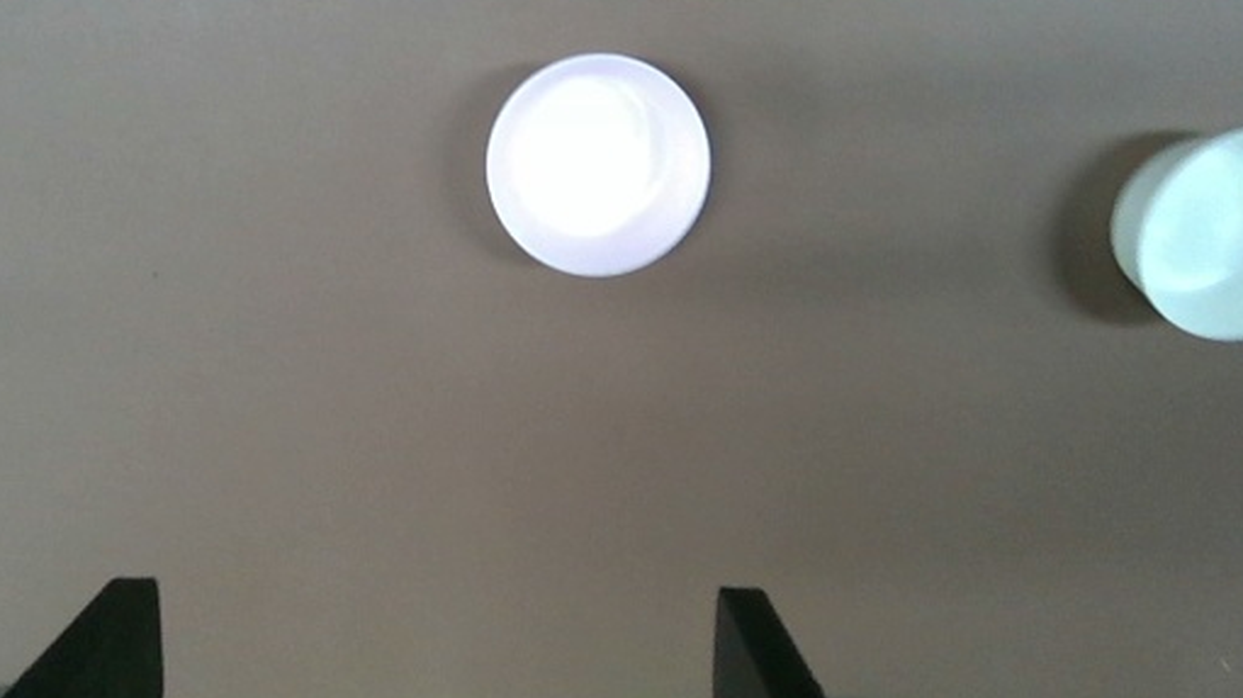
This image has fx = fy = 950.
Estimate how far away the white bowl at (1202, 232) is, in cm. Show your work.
True size ≈ 10.9 cm
Opposite edges: (1189, 139), (1189, 331)
Size in the image = 331 - 139 = 192 px
Depth = focal length * true size / size in the image = 950 * 10.9 / 192 = 53.9 cm
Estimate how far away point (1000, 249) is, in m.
0.56
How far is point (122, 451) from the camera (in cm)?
60.6
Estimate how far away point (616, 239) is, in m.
0.55
